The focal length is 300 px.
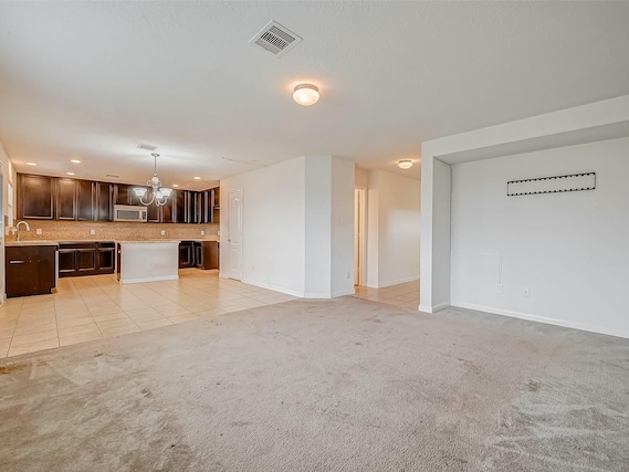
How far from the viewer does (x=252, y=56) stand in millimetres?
2392

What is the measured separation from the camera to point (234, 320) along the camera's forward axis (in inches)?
158

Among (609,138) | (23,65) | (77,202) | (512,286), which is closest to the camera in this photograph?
(23,65)

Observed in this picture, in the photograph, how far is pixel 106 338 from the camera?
10.8 ft

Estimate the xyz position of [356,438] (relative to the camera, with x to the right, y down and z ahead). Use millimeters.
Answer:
(239, 1141, 1706)

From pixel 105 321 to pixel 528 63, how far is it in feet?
17.3

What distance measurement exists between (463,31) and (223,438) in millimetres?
2972

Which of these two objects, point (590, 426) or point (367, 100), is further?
point (367, 100)

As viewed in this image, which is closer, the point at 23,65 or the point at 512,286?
the point at 23,65

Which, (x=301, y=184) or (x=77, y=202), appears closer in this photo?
(x=301, y=184)

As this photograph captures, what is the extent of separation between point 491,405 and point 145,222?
30.7 ft

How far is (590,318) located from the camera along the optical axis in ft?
11.8

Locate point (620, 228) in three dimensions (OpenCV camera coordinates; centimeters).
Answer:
(353, -9, 343)

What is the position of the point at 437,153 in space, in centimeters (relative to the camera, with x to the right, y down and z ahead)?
(177, -119, 433)

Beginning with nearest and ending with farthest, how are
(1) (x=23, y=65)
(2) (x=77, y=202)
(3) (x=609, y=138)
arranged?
(1) (x=23, y=65), (3) (x=609, y=138), (2) (x=77, y=202)

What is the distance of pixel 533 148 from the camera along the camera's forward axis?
3.92m

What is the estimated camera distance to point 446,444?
1653 mm

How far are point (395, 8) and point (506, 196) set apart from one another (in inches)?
135

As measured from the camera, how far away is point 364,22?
1987mm

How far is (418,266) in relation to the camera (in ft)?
24.7

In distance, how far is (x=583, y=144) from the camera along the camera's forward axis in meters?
3.69

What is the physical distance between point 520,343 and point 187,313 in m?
4.16

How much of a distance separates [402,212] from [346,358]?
16.4ft
